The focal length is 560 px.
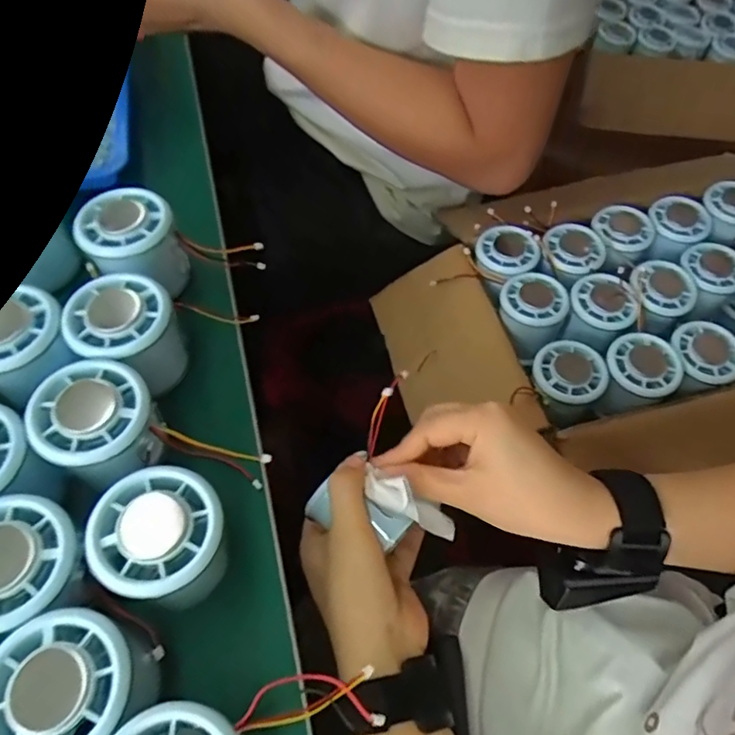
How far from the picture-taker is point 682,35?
0.883m

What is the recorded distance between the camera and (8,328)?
0.309 meters

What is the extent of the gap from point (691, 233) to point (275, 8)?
1.372 feet

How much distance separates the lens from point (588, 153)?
92.2 cm

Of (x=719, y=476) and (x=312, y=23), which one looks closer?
(x=719, y=476)

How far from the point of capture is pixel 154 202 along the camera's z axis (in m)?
0.359

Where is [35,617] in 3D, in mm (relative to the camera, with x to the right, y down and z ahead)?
(-137, 103, 234)

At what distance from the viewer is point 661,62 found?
84.8cm

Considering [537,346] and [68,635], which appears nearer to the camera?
[68,635]

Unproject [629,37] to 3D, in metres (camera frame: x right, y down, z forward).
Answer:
(0.403, -0.508, 0.868)

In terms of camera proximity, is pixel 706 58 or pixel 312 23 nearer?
pixel 312 23

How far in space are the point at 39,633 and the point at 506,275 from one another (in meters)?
0.425

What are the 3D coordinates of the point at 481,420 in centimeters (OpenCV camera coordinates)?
(6.8, 3.1, 33.5)

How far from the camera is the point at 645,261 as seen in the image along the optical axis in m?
0.516

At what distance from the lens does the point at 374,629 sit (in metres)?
0.302

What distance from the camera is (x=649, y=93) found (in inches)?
33.61

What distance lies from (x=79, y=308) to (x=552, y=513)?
0.956ft

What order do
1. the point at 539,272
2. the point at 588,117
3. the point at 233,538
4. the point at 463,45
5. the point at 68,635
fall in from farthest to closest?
the point at 588,117, the point at 539,272, the point at 463,45, the point at 233,538, the point at 68,635

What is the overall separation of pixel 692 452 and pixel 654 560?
172mm

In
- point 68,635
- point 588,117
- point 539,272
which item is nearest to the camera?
point 68,635

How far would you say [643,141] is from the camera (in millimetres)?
896

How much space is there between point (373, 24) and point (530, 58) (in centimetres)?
16.9

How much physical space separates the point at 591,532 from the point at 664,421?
0.173 m
